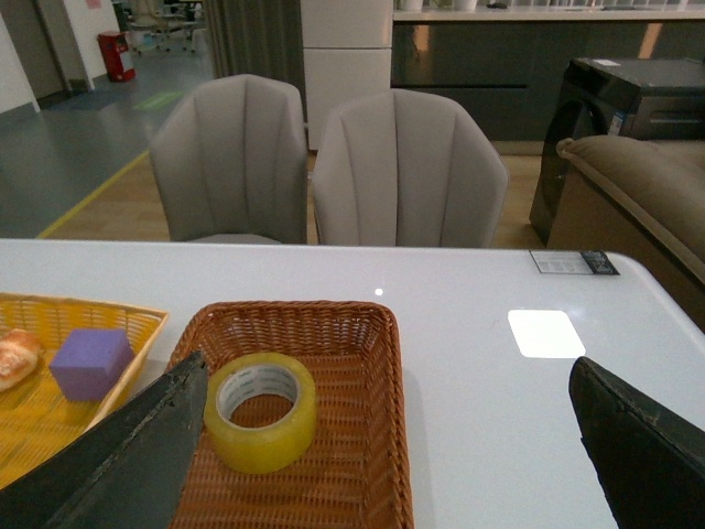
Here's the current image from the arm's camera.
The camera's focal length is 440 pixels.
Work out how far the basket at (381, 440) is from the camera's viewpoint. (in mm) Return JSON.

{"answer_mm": 424}

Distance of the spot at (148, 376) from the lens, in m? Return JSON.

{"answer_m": 0.534}

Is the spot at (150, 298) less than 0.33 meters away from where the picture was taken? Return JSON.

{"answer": false}

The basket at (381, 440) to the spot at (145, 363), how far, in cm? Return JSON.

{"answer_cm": 32.2}

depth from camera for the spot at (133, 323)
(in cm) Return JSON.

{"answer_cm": 56.2}

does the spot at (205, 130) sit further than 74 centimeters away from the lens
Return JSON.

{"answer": true}

